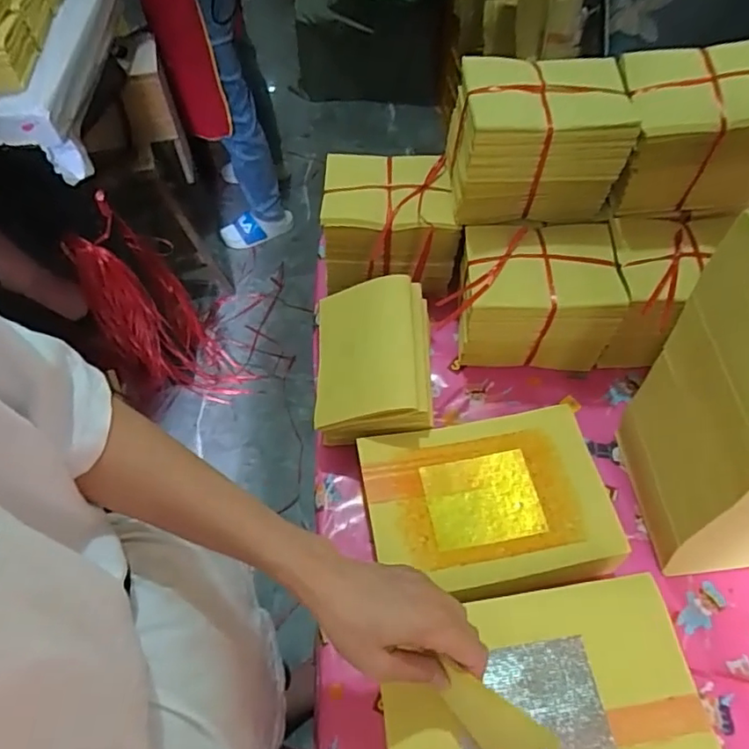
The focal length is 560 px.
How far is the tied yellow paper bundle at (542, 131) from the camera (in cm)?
62.1
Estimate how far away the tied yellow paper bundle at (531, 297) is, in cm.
66.2
